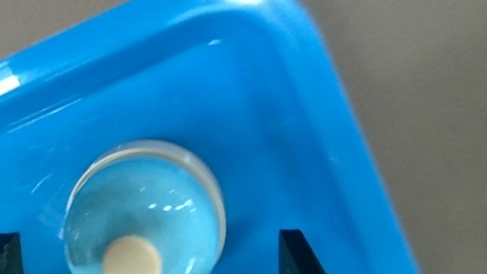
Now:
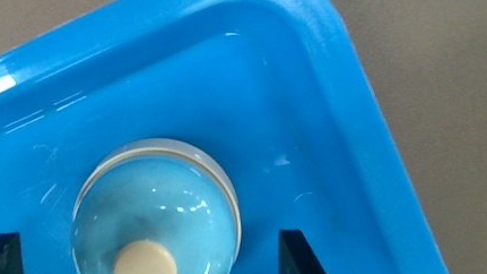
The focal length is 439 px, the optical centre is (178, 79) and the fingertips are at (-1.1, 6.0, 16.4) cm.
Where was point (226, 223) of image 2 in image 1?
[210, 221]
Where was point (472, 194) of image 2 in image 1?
[445, 194]
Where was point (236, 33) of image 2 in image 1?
[221, 41]
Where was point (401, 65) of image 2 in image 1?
[378, 72]
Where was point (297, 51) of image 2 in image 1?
[277, 59]
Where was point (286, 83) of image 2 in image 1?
[268, 88]
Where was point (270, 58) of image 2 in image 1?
[253, 66]
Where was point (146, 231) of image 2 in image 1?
[133, 227]
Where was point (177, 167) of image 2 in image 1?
[165, 167]
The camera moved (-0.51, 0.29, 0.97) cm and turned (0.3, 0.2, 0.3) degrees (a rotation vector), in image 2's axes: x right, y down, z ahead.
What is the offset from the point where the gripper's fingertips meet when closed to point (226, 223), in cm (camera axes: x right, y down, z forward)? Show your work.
Same point in image 1: (210, 221)
Lens distortion: small
Corrected for the turn = (210, 221) rotated by (-0.3, -0.2, -0.3) degrees = (209, 223)
Disparity in x = 209 - 226 = -17 px
Pixels from centre = 209 - 178 = 31 px
Depth = (focal length * move right - pixels from centre * move ahead) / disparity = (439 * (-0.51) - 31 * 0.97) / (-17) = (-223.89 - 30.07) / (-17) = -253.96 / (-17) = 14.9 cm
Right of the camera = (x - centre x) * depth / focal length = (226 - 178) * 14.9 / 439 = 1.6 cm
Down from the camera = (y - centre y) * depth / focal length = (223 - 79) * 14.9 / 439 = 4.9 cm
From the fingertips = (right, down, depth) - fingertips = (1.6, 4.9, 14.9) - (-1.1, 6.0, 16.4) = (2.7, -1.1, -1.5) cm
Would the fingertips close on that exact spot? maybe
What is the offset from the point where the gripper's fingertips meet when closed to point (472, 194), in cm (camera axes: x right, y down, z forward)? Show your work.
Same point in image 1: (445, 194)
Lens distortion: small
Corrected for the turn = (445, 194) rotated by (-0.3, -0.2, -0.3) degrees = (444, 195)
Disparity in x = 444 - 472 = -28 px
Pixels from centre = 444 - 178 = 266 px
Depth = (focal length * move right - pixels from centre * move ahead) / disparity = (439 * (-0.51) - 266 * 0.97) / (-28) = (-223.89 - 258.02) / (-28) = -481.91 / (-28) = 17.2 cm
Right of the camera ~ 11.7 cm
Down from the camera ~ 4.5 cm
From the fingertips = (right, down, depth) - fingertips = (11.7, 4.5, 17.2) - (-1.1, 6.0, 16.4) = (12.8, -1.5, 0.8) cm
Would the fingertips close on that exact spot? no
